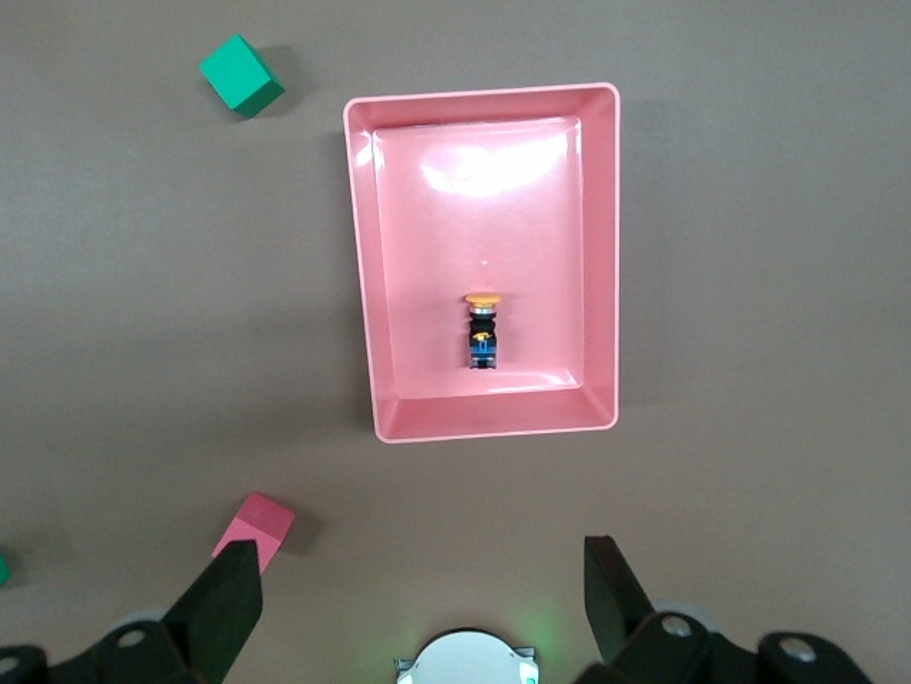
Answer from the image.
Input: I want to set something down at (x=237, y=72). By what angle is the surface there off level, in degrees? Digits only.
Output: 1
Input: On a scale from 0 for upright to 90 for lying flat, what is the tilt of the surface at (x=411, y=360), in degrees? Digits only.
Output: 90
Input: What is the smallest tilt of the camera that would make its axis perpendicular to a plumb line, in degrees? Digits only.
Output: 76
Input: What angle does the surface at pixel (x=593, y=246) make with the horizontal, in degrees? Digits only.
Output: 85
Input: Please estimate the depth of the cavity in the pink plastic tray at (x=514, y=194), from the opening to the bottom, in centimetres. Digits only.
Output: 9
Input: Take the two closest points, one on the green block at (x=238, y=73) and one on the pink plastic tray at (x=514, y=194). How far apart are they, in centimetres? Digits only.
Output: 8
